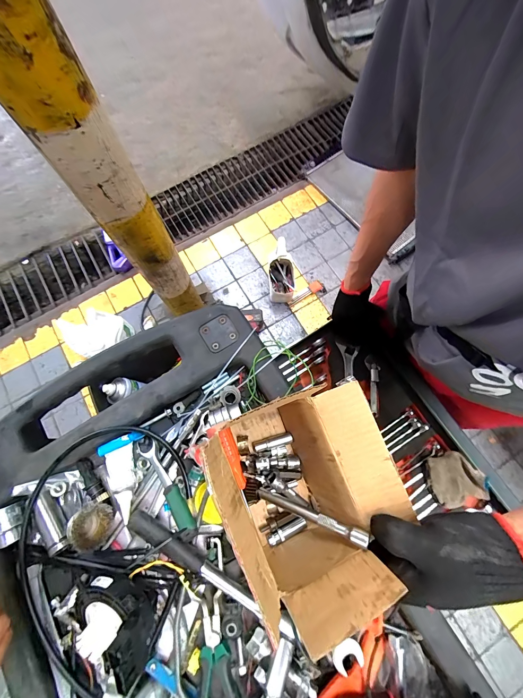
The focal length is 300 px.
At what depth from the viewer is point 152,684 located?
1.116 feet

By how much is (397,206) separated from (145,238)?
605 mm

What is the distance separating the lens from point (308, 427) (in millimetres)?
336

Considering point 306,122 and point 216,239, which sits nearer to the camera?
point 216,239

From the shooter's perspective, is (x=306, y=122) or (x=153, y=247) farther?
(x=306, y=122)

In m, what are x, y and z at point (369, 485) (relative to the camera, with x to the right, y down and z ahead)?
(0.109, 0.137, 0.298)

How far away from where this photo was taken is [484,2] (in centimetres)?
18.4

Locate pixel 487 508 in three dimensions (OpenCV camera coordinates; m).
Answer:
(0.469, 0.330, 0.613)

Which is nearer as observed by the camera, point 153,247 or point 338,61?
point 153,247

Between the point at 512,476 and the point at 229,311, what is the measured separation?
158.0cm

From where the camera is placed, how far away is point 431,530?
0.829 feet

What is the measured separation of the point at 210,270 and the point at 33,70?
1182 millimetres

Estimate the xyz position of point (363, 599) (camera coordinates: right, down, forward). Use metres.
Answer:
(0.085, 0.209, 0.247)

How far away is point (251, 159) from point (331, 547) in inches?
81.07

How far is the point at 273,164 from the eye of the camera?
183.8 cm

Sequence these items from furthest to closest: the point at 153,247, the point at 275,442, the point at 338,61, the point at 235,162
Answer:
1. the point at 235,162
2. the point at 338,61
3. the point at 153,247
4. the point at 275,442

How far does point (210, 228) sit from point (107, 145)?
1172mm

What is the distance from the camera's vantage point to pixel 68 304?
160.2 centimetres

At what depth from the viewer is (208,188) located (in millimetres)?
1839

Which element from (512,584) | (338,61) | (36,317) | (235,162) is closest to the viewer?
(512,584)

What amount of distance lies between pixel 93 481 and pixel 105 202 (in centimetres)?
55.4

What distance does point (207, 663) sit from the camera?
347 millimetres

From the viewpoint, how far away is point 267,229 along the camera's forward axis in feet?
5.354
